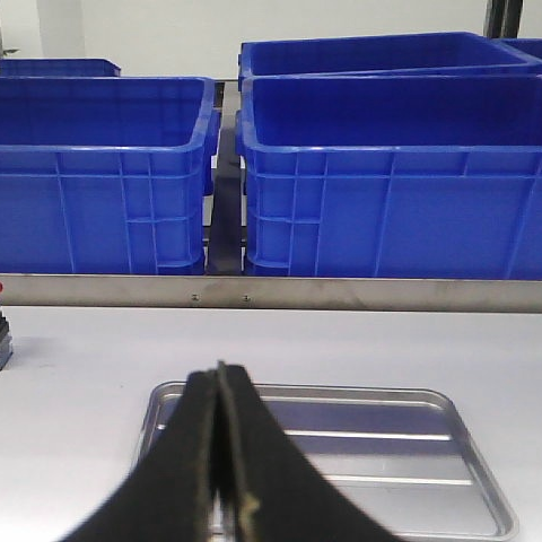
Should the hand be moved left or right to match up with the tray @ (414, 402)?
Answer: Hmm, right.
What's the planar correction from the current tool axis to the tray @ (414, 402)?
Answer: Go 0.159m to the right and 0.191m down.
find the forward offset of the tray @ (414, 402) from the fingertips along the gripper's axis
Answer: About 0.278m along the axis.
